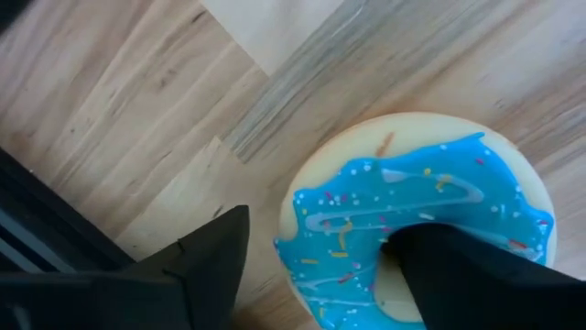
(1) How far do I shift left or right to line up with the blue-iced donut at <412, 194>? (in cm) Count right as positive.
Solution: 2.2
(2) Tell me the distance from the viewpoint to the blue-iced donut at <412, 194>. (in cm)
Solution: 8.1
